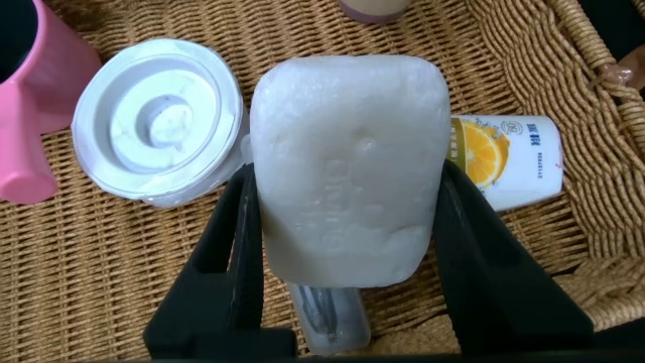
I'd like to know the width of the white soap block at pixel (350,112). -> That'd be about 6 cm.
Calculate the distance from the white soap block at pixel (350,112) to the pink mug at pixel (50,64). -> Looks like 20 cm.
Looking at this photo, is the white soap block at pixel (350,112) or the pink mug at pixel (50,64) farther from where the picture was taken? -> The pink mug is the more distant one.
